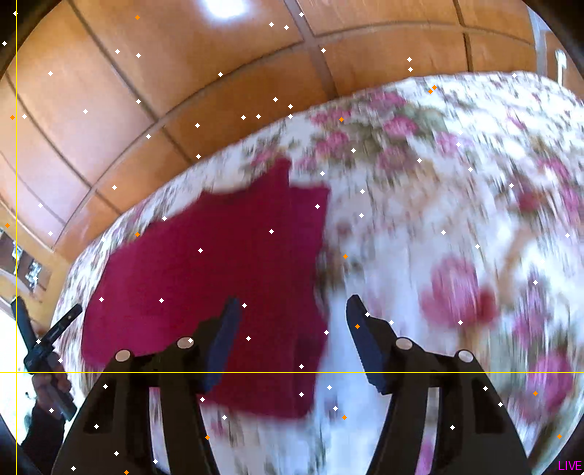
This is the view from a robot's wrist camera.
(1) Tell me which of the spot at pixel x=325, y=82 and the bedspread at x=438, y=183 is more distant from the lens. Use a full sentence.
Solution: From the camera's viewpoint, the farther of the spot at pixel x=325, y=82 and the bedspread at x=438, y=183 is the spot at pixel x=325, y=82.
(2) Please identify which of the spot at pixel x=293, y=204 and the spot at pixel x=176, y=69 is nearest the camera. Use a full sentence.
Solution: Between the spot at pixel x=176, y=69 and the spot at pixel x=293, y=204, the nearer to the camera turns out to be the spot at pixel x=293, y=204.
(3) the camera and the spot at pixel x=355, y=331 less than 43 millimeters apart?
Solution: no
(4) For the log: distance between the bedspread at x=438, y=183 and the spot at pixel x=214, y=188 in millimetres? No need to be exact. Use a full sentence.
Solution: The bedspread at x=438, y=183 and the spot at pixel x=214, y=188 sit about 313 millimeters from each other.
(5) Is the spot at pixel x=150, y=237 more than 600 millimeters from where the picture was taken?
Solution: no
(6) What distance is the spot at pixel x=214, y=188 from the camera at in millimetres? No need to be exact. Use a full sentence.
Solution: The spot at pixel x=214, y=188 lies at roughly 338 millimeters from the camera.
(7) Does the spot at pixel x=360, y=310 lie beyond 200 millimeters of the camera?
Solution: no
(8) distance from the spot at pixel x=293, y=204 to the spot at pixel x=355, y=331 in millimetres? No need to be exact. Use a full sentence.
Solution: The direct distance between the spot at pixel x=293, y=204 and the spot at pixel x=355, y=331 works out to 162 millimeters.
